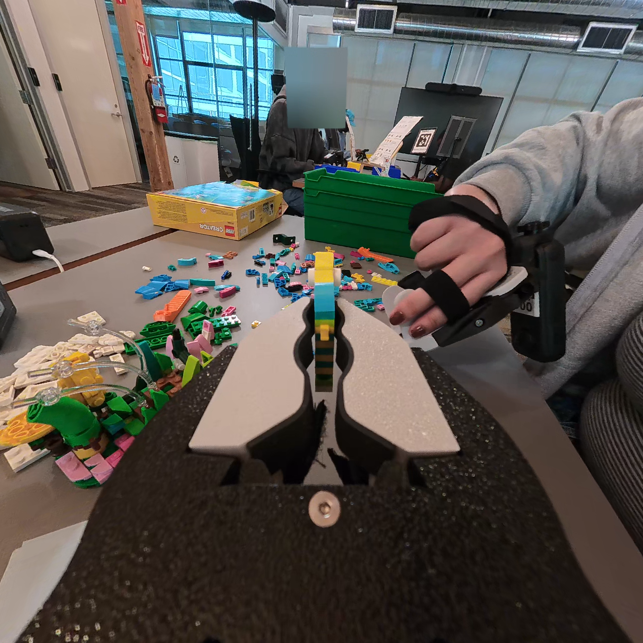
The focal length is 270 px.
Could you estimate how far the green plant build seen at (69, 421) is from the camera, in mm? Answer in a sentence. It's roughly 143 mm from the lens.
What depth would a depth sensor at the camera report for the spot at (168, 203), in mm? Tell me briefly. About 527 mm.
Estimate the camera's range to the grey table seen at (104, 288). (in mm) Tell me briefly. Maybe 333 mm.
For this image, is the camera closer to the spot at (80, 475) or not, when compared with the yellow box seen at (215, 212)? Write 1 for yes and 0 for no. 1
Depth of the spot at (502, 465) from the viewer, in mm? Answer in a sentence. That's 61 mm.
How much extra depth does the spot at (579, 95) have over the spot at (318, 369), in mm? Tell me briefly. 4789 mm more distance.
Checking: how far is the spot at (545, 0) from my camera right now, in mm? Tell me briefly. 3502 mm.
